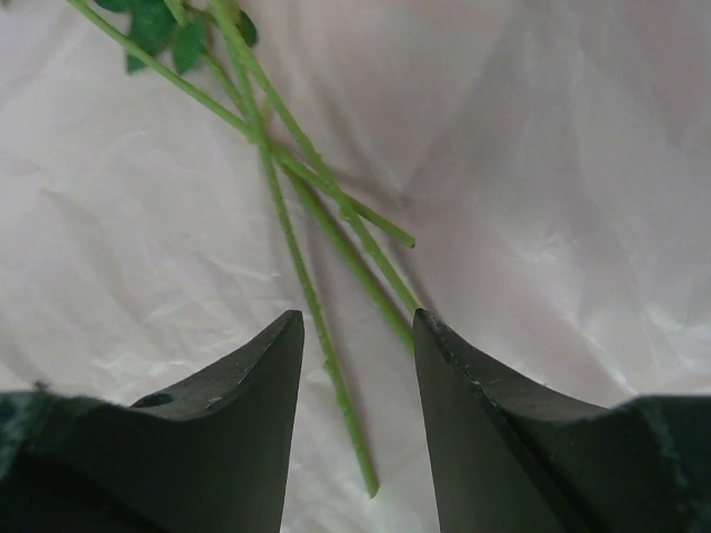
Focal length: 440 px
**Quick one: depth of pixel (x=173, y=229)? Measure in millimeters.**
220 millimeters

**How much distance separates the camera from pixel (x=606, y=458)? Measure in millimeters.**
39 millimeters

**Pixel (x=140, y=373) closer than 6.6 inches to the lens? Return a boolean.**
false

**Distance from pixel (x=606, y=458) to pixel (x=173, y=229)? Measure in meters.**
0.219 meters

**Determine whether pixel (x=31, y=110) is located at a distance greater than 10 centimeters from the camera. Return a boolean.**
true

